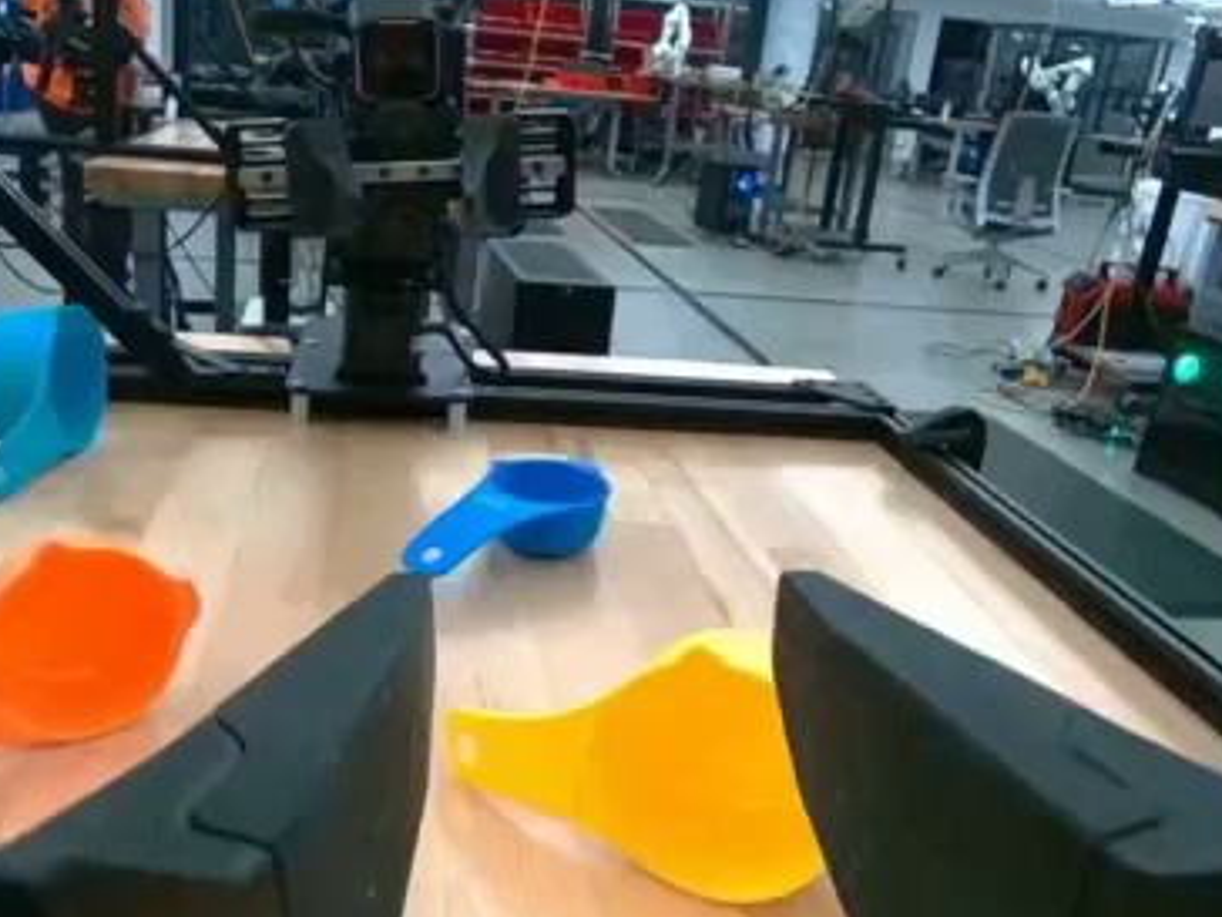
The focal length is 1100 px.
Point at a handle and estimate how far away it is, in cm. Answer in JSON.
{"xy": [488, 508], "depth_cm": 54.4}
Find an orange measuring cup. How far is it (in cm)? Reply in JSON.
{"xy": [55, 666], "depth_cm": 39.2}
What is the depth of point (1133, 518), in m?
3.263
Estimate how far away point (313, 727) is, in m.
0.072
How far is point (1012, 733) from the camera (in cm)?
7.3
